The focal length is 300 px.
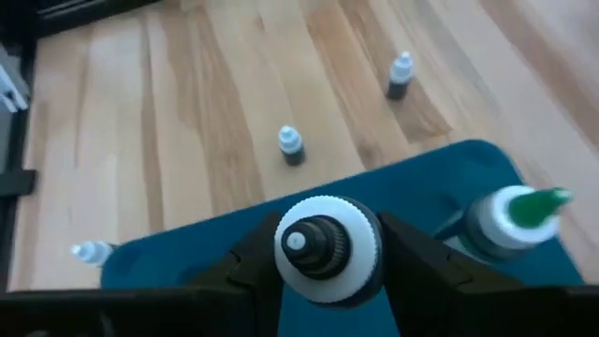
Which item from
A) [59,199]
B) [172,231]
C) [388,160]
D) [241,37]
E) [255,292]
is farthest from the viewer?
[241,37]

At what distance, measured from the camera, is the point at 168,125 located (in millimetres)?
305

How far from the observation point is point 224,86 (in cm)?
31.6

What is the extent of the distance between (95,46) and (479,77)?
429 mm

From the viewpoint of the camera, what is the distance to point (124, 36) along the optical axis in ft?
1.201

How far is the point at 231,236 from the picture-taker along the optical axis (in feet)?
0.698

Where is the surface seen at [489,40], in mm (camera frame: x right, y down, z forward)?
(186, -128, 295)

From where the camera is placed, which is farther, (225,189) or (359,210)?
(225,189)

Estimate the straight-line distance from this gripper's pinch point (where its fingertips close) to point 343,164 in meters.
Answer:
0.159

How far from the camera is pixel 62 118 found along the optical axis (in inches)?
12.86

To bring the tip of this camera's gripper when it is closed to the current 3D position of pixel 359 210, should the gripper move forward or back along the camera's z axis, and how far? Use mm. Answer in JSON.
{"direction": "back", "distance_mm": 28}

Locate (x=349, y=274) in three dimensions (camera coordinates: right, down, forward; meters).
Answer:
(0.012, 0.026, 0.077)

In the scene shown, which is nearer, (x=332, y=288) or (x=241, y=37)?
(x=332, y=288)

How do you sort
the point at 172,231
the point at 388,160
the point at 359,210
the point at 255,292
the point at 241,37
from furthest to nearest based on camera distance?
the point at 241,37 → the point at 388,160 → the point at 172,231 → the point at 359,210 → the point at 255,292

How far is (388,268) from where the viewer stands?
0.089 metres

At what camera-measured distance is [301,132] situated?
282 mm

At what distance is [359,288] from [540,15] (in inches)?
14.38

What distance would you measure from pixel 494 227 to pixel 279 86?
0.229m

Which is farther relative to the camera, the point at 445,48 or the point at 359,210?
the point at 445,48

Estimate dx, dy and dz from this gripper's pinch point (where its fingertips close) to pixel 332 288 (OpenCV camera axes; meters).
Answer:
(-0.002, 0.011, -0.032)

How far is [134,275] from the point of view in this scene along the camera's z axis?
0.198m

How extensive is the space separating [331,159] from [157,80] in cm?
21.3

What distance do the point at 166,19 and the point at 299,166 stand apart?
0.868 feet

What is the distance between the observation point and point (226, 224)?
0.194 m

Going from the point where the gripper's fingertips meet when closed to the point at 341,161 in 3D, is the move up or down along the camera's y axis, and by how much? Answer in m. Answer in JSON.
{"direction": "up", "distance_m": 0.027}

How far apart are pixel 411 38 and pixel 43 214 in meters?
0.396

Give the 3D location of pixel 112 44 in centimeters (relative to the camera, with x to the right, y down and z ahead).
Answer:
(-22.6, -15.2, 36.3)
